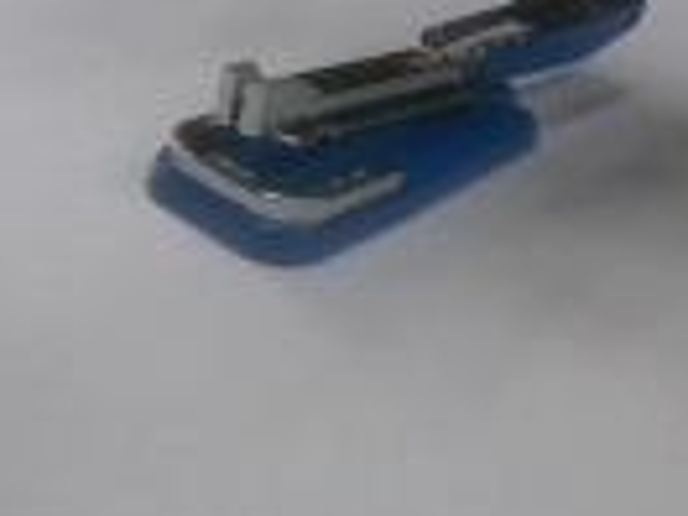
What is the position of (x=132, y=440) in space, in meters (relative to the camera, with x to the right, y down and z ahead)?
(-0.042, 0.036, 0.223)

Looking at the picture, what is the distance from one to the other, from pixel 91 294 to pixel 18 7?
175mm

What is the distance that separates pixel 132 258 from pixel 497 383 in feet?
0.305

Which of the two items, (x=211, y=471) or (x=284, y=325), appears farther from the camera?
(x=284, y=325)

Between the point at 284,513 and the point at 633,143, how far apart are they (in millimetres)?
230

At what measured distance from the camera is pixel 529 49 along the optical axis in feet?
1.230

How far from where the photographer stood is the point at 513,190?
34.8 cm

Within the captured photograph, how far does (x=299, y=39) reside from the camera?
41.9 centimetres

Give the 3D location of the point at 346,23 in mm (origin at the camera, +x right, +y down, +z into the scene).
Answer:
(0, -91, 442)

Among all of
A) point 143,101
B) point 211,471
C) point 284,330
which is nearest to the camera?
point 211,471

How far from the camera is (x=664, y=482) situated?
24.4 cm

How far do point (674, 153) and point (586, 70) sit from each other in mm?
66

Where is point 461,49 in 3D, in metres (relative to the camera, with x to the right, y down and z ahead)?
(0.036, -0.066, 0.360)

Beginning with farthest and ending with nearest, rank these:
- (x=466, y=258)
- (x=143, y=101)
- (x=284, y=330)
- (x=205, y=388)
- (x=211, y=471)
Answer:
(x=143, y=101), (x=466, y=258), (x=284, y=330), (x=205, y=388), (x=211, y=471)

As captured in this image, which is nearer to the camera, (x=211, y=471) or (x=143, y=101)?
(x=211, y=471)

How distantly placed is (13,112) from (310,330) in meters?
0.126

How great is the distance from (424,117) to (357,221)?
5.8 centimetres

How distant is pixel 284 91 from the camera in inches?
11.47

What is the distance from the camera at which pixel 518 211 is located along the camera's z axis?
338mm

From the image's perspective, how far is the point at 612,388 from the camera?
0.270 m

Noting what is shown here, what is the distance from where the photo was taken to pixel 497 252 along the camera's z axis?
1.030 feet

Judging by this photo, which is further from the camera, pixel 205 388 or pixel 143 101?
pixel 143 101

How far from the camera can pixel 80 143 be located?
0.323 meters
